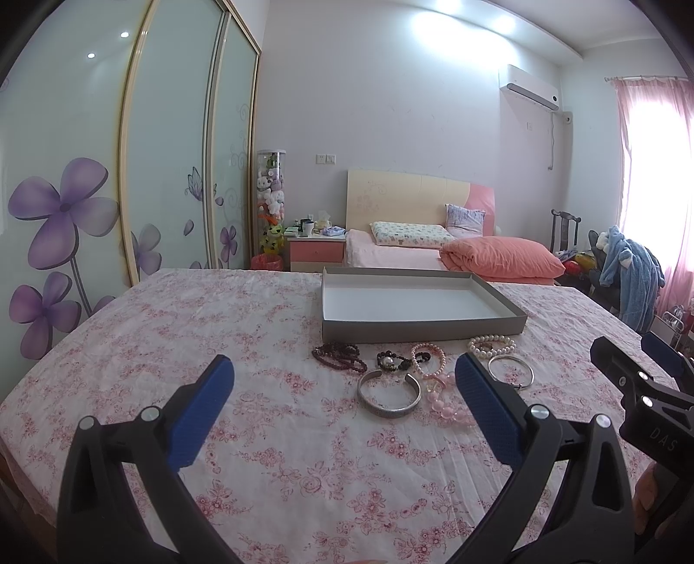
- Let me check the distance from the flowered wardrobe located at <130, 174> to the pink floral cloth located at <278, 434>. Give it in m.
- 1.09 meters
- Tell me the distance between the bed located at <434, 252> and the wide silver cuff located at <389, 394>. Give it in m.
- 1.78 meters
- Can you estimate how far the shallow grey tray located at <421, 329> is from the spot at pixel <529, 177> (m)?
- 2.98 meters
